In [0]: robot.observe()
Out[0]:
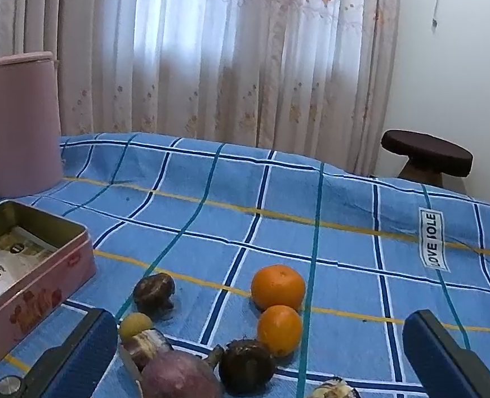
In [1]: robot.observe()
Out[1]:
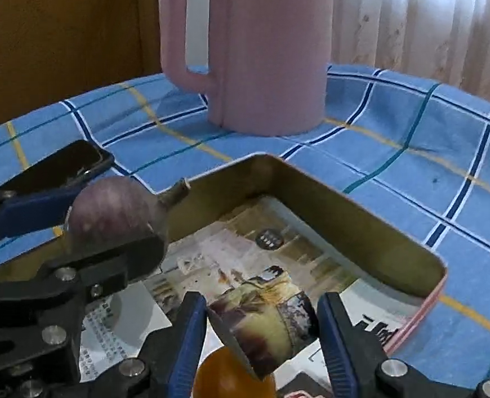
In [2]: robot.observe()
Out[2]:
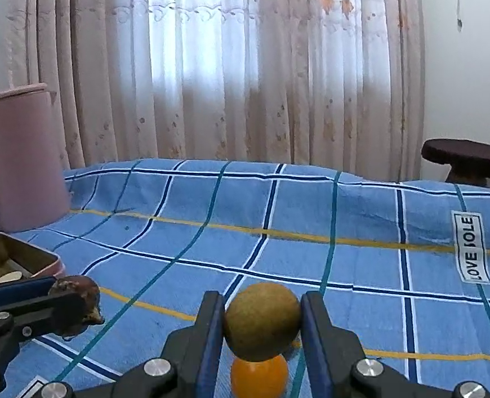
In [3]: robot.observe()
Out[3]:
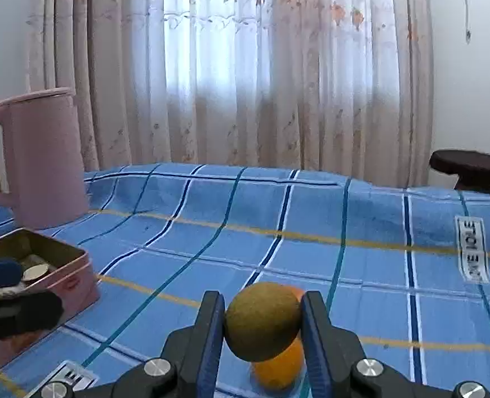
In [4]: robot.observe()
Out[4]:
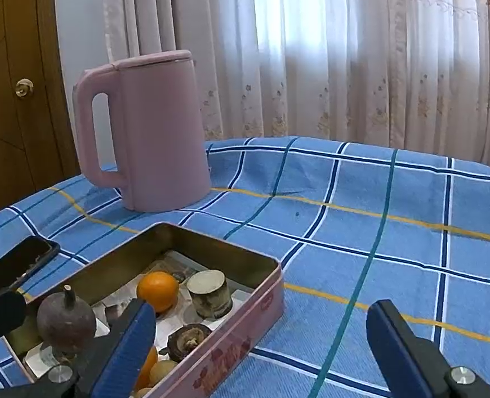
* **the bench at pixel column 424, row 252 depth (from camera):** 13 inches
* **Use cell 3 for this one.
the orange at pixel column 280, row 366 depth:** 8 inches
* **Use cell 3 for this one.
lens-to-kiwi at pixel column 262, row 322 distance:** 4 inches
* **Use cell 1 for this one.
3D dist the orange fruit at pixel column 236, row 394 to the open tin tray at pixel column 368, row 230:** 5 inches
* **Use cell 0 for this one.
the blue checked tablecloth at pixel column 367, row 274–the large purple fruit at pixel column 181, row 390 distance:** 10 inches
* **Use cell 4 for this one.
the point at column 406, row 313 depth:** 10 inches
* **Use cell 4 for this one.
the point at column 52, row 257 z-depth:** 15 inches
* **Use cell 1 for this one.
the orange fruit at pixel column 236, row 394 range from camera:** 5 inches
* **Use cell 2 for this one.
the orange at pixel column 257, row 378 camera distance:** 7 inches
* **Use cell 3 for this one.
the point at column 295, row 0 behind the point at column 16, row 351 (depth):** 45 inches
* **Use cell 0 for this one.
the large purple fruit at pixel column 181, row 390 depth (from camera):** 6 inches
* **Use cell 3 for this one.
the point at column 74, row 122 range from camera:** 20 inches
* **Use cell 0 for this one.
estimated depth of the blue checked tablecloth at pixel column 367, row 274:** 14 inches
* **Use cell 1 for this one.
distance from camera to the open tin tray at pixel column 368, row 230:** 7 inches
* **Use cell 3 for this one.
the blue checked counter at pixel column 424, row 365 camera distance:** 8 inches
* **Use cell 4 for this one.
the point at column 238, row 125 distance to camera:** 46 inches
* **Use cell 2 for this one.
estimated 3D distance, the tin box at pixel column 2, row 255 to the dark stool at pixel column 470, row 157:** 80 inches
